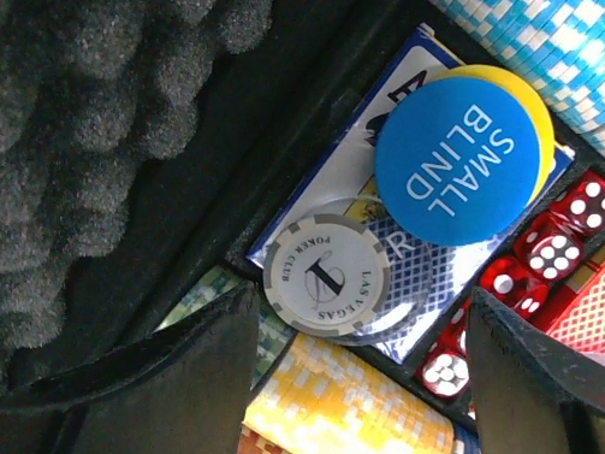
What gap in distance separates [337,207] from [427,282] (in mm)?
39

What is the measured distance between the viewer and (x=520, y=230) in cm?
17.1

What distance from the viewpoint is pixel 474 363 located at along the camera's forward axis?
12.4 centimetres

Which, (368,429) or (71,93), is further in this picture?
(368,429)

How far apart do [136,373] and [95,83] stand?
0.192 feet

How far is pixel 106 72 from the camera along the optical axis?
4.05 inches

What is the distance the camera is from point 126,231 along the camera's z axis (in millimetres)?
161

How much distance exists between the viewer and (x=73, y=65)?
98 millimetres

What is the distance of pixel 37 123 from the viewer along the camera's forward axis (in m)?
0.107

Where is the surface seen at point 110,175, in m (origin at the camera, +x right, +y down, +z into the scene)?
(-0.046, -0.013, 0.135)

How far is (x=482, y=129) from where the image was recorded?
0.146 m

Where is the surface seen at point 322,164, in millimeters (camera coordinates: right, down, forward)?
(7, -20, 165)

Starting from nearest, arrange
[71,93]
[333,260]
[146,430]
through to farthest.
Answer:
[146,430], [71,93], [333,260]

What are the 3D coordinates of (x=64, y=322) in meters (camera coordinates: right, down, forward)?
(-0.070, 0.029, 0.168)

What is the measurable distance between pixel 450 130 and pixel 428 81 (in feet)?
0.062

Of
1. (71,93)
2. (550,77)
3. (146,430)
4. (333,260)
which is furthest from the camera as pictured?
(333,260)

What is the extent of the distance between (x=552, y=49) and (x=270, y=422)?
0.140 meters

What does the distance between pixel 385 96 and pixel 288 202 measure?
1.78 inches

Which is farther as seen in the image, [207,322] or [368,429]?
[368,429]

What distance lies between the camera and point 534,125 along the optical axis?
0.145 meters

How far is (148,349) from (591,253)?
14.3 cm

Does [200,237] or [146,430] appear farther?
[200,237]

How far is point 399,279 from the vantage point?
169mm
